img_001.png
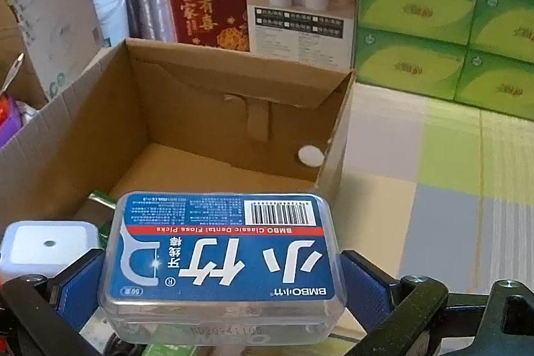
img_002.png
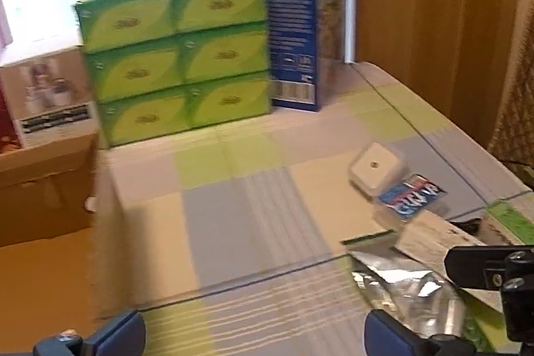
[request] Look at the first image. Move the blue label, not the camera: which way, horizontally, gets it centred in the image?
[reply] Right
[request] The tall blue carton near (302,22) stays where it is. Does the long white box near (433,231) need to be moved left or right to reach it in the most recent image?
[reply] Left
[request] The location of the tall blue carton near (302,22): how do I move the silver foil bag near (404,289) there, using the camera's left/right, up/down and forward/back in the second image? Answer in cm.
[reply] Left 6.3 cm, up 34.8 cm, forward 23.1 cm
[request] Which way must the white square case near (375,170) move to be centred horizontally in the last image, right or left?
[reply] Left
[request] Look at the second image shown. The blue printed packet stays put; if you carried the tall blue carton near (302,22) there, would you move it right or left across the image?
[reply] Right
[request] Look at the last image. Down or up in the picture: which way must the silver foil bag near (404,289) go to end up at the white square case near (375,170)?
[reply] Up
